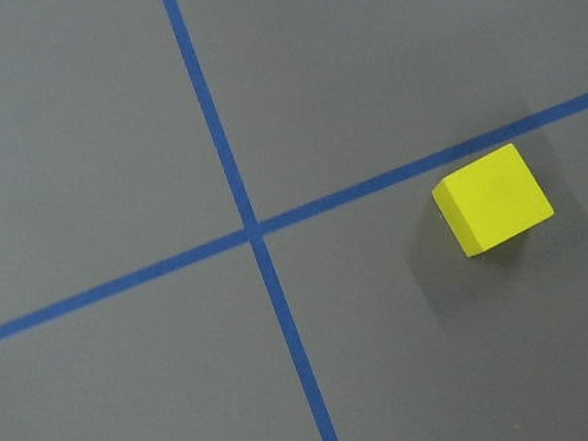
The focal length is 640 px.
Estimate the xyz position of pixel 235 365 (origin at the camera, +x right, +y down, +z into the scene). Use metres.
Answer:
(-0.040, 0.101, 0.450)

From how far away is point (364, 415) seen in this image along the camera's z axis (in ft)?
1.445

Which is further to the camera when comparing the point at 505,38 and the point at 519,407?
the point at 505,38

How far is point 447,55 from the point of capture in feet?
1.526

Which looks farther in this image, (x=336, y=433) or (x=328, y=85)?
(x=328, y=85)

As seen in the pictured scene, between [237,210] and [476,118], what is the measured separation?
0.599 feet

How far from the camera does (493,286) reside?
445 mm

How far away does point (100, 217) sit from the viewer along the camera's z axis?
469 millimetres

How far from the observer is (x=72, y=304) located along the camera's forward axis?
0.462m

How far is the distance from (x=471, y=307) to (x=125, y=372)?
24.4cm

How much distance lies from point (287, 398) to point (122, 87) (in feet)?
0.846

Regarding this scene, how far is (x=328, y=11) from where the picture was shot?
1.558 ft

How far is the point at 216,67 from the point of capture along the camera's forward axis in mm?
476

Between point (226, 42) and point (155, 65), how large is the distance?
0.186 ft

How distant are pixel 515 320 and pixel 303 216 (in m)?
0.158

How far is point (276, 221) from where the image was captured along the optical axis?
0.460m

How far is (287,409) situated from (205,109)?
22.2cm

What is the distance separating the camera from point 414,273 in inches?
17.68

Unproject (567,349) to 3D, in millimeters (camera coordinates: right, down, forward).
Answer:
(180, 84, 437)

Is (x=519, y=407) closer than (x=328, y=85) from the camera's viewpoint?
Yes

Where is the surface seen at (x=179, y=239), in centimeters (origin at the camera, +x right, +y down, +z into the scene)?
(-8.3, 1.4, 46.3)
